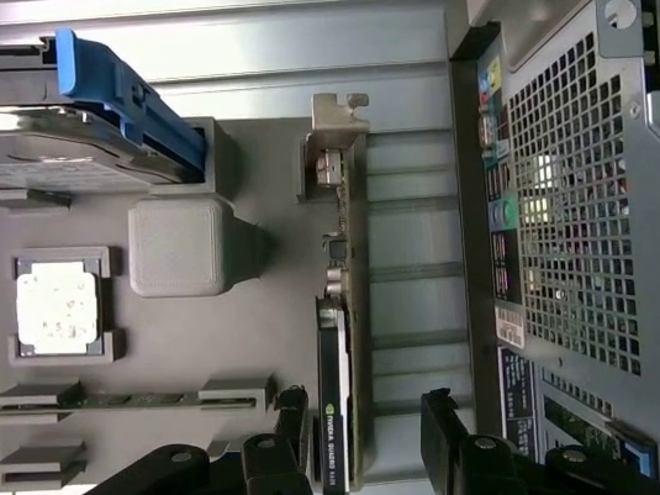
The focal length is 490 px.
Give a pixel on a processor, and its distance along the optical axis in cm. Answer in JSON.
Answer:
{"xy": [59, 307], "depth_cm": 26.4}

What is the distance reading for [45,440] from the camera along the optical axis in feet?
0.911

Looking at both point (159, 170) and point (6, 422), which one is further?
point (6, 422)

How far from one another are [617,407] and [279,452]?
12.0cm

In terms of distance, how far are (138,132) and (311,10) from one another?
0.168m

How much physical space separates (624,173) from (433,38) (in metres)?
0.174

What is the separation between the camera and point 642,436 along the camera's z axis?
14.3cm

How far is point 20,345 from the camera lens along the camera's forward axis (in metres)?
0.267

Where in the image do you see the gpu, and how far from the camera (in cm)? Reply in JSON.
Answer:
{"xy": [342, 327], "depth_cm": 20.4}

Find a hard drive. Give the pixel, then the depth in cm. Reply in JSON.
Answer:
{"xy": [57, 154], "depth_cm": 16.9}

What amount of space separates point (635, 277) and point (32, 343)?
28.5 cm

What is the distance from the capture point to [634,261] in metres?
0.142

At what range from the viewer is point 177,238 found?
0.459 ft

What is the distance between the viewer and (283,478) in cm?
8.7

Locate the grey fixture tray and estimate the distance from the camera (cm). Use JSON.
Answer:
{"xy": [267, 327], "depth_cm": 27.8}

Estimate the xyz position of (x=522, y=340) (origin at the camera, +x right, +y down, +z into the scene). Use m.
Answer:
(0.094, 0.045, 0.233)

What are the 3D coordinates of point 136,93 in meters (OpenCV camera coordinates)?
(-0.062, -0.049, 0.156)

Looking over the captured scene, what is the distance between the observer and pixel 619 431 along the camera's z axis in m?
0.152

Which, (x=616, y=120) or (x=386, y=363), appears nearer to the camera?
(x=616, y=120)

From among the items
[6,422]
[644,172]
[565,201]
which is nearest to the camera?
[644,172]

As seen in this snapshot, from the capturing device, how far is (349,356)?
8.05 inches

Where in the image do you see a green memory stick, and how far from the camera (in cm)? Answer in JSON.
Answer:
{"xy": [131, 398], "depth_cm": 27.0}
